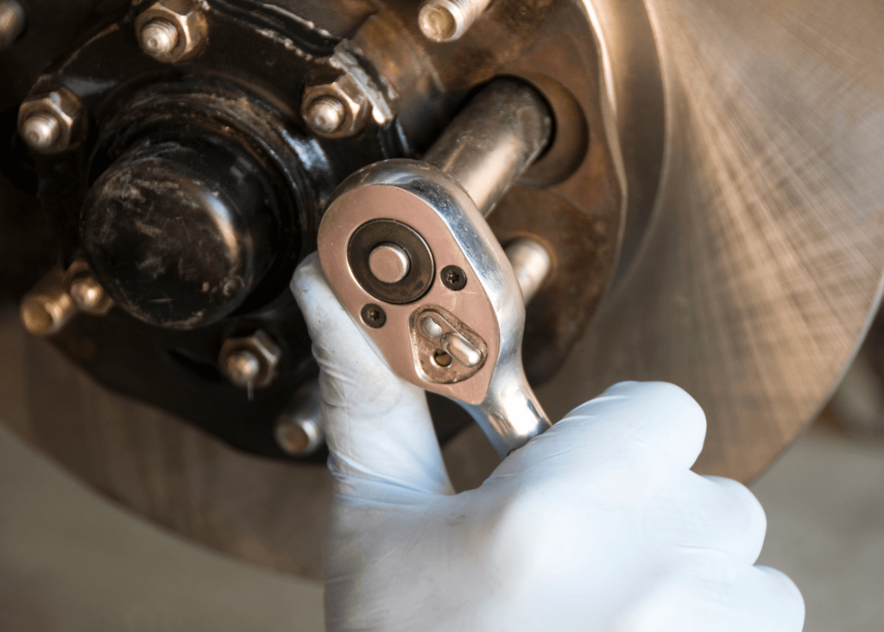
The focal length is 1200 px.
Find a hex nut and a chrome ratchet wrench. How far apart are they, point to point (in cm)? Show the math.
Hex nut: pixel (343, 97), depth ≈ 30.2 cm
Chrome ratchet wrench: pixel (448, 262), depth ≈ 27.8 cm
Offset in the image plane ≈ 5.0 cm
Depth offset = 30.2 − 27.8 = 2.4 cm
Total distance = √(offset in the image plane² + depth offset²) = √(5.0² + 2.4²) = 5.5 cm
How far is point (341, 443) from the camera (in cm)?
33.2
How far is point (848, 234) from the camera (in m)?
0.34
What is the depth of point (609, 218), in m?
0.33
